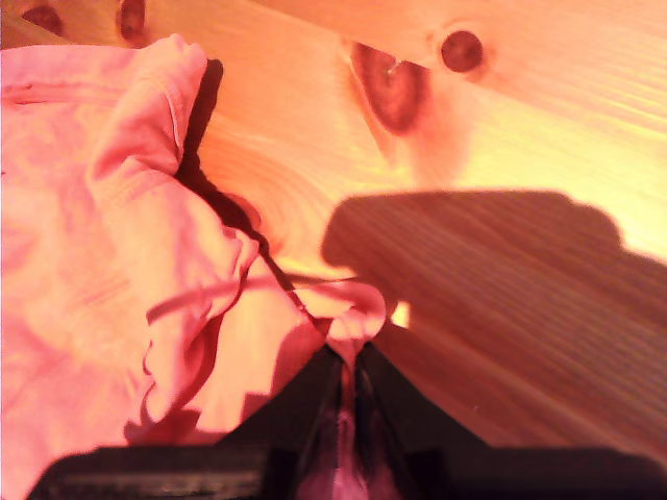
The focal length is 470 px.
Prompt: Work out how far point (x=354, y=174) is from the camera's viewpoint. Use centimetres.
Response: Around 17.3 centimetres.

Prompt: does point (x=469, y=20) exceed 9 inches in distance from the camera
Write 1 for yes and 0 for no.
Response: 0

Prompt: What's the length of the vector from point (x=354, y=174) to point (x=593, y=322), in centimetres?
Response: Around 9.1 centimetres.

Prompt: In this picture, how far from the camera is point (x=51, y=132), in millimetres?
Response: Around 194 millimetres.

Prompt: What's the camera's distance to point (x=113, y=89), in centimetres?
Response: Around 18.9 centimetres.

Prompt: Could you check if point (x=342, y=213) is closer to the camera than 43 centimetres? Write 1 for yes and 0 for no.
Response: 1

